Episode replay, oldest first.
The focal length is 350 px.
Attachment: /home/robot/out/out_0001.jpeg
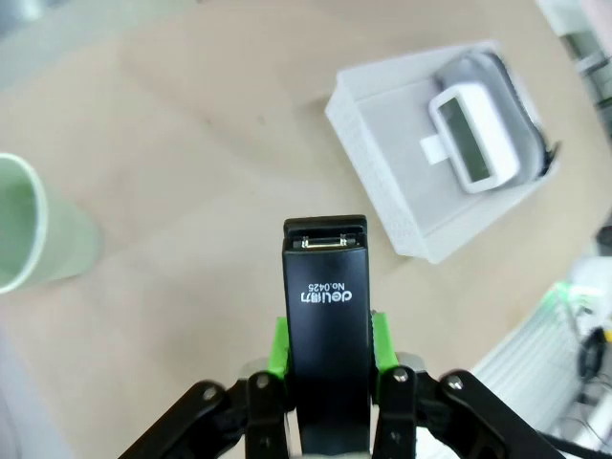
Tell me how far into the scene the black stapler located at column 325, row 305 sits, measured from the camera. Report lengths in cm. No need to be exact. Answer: Around 11 centimetres
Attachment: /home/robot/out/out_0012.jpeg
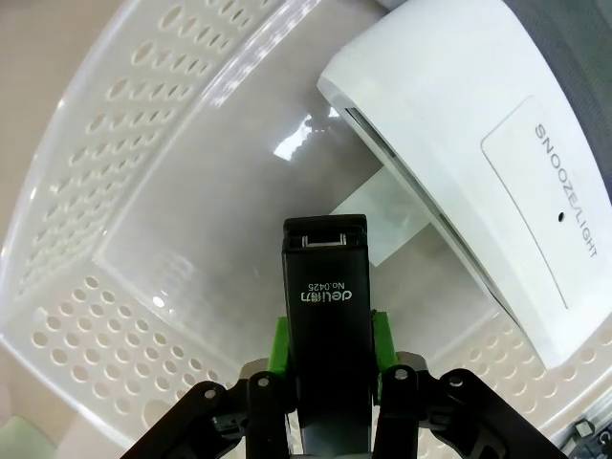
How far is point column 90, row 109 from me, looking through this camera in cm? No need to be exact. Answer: Around 8 centimetres
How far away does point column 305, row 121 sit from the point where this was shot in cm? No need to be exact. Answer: Around 14 centimetres
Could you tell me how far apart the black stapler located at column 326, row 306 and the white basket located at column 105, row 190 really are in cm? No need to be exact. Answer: Around 11 centimetres
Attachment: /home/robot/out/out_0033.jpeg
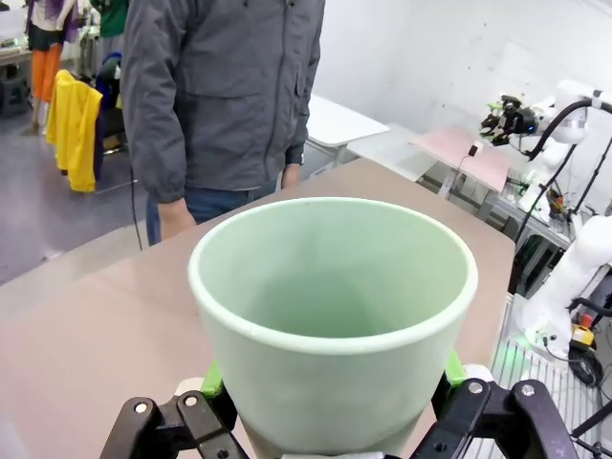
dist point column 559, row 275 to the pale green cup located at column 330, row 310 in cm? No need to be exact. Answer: Around 92 centimetres
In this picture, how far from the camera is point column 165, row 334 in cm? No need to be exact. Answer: Around 45 centimetres
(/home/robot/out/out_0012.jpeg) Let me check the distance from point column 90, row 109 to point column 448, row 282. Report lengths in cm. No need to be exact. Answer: Around 17 centimetres
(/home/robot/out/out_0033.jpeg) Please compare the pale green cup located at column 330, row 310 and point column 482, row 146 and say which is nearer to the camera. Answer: The pale green cup located at column 330, row 310
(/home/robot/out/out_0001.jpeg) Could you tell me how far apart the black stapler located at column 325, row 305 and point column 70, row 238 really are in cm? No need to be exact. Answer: Around 21 centimetres
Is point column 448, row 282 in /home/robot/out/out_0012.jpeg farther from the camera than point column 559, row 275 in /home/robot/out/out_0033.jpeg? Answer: No
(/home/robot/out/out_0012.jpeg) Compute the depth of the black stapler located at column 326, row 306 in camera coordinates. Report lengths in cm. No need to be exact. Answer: Around 11 centimetres
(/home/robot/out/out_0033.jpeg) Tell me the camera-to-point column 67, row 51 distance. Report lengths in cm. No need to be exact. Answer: Around 296 centimetres
